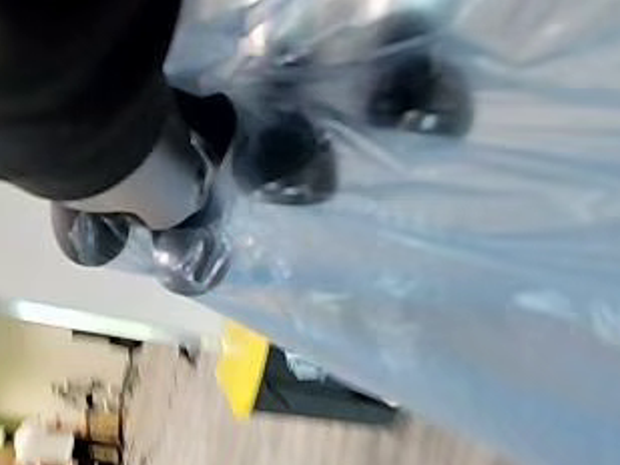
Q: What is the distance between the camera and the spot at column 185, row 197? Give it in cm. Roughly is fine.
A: 10
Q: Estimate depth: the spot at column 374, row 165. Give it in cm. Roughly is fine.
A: 13
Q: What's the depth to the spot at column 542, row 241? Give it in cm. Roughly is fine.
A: 13
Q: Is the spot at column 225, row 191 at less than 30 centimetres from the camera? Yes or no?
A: yes
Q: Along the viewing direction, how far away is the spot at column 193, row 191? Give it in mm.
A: 100
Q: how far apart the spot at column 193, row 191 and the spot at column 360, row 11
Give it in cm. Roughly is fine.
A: 5
